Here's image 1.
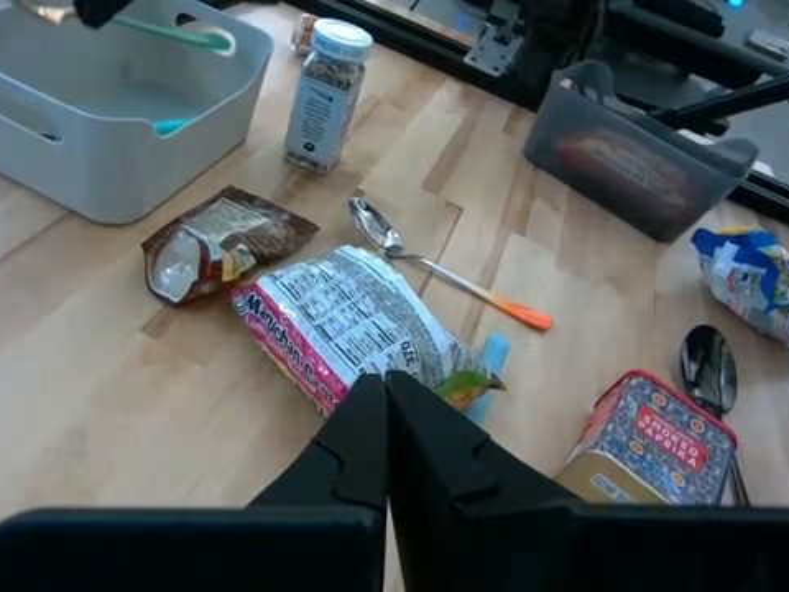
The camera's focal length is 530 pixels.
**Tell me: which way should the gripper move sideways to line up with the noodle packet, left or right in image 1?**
left

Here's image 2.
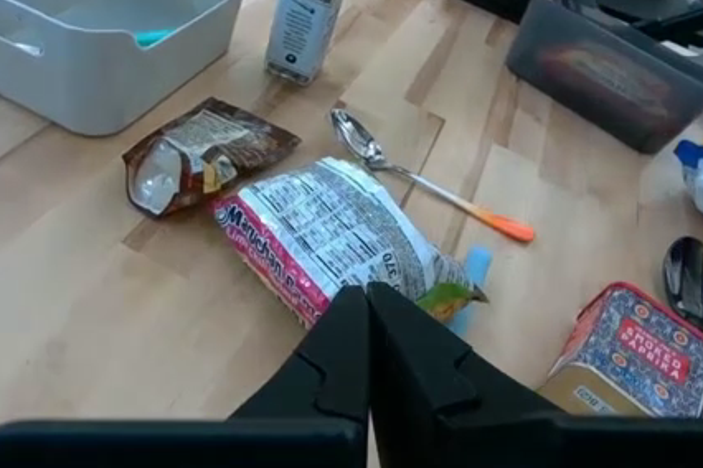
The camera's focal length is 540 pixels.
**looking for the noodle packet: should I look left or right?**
left

